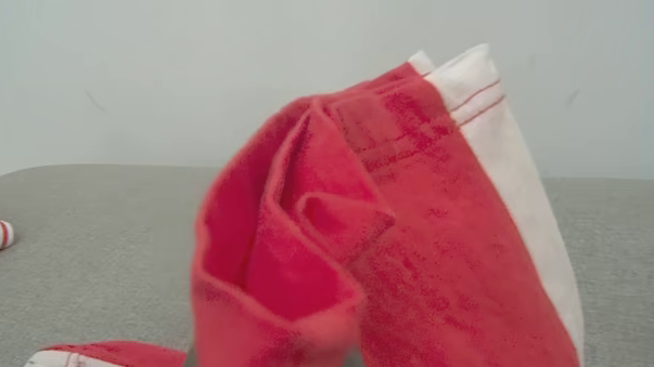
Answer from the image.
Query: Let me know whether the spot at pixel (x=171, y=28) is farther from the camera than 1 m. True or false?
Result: false
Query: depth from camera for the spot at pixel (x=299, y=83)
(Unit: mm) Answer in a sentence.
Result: Seen from the camera, the spot at pixel (x=299, y=83) lies at a depth of 557 mm.
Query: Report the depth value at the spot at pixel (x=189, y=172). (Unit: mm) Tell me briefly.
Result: The spot at pixel (x=189, y=172) sits 459 mm from the camera.
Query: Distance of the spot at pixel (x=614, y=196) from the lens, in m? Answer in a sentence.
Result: The spot at pixel (x=614, y=196) appears at a camera distance of 0.325 m.
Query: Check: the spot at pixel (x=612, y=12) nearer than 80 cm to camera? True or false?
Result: true
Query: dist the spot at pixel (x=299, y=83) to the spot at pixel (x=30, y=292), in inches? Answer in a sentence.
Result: The 3D distance between the spot at pixel (x=299, y=83) and the spot at pixel (x=30, y=292) comes to 13.2 in.
